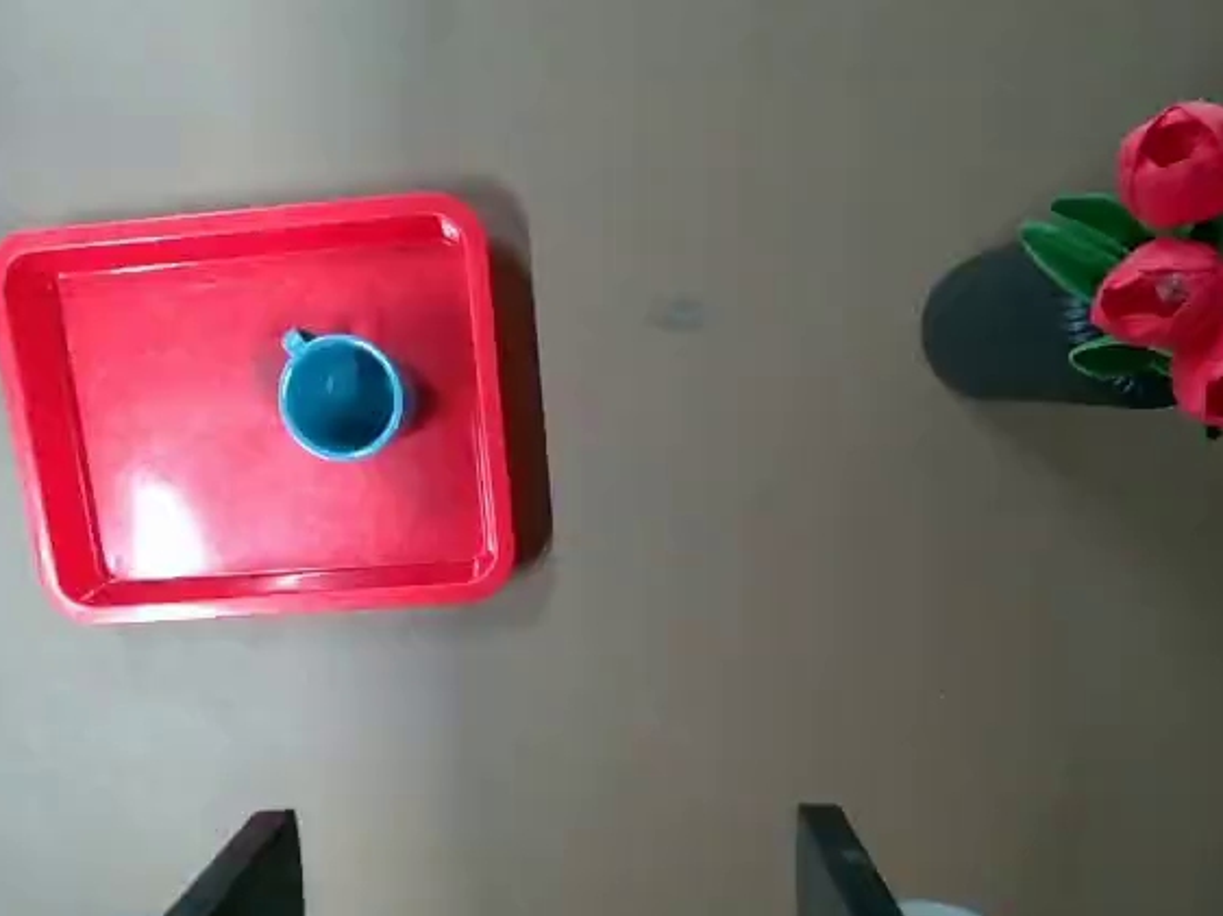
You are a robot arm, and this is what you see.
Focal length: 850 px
Q: Determine whether the red tray located at <188, 484> is wider than 60 centimeters.
A: No.
Q: What's the camera depth reading for the red tray located at <188, 484> (cm)?
A: 59.2
